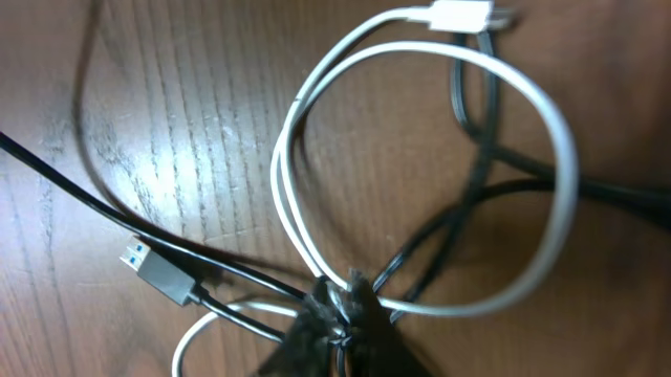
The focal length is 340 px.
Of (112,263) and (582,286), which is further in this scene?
(112,263)

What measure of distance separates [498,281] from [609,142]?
0.07 m

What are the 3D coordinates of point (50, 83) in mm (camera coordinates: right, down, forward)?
(-125, -46, 149)

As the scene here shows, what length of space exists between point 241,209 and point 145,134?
0.175 feet

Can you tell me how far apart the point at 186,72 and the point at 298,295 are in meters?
0.11

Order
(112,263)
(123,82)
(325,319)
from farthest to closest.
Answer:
(112,263) → (123,82) → (325,319)

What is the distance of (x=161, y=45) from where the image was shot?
0.14 metres

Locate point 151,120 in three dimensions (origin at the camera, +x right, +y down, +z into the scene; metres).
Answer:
(-0.078, -0.028, 0.146)

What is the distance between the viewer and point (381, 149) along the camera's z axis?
13.4 cm

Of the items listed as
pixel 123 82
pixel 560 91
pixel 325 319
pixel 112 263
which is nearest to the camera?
pixel 325 319

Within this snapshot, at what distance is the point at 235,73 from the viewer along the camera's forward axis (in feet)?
0.45

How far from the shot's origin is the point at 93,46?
5.61 inches

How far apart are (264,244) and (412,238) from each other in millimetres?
64

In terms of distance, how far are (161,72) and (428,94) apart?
108 millimetres

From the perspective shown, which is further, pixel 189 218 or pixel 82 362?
pixel 82 362

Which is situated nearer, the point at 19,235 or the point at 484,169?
the point at 484,169

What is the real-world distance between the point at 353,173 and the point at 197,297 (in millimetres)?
89

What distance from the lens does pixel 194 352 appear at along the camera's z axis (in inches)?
6.70

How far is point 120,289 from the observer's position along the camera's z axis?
168mm

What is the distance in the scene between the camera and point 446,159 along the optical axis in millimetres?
132

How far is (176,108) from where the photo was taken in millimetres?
143

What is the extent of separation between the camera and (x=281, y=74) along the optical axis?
133mm

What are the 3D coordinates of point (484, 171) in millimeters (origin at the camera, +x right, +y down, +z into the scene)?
(59, -6, 130)
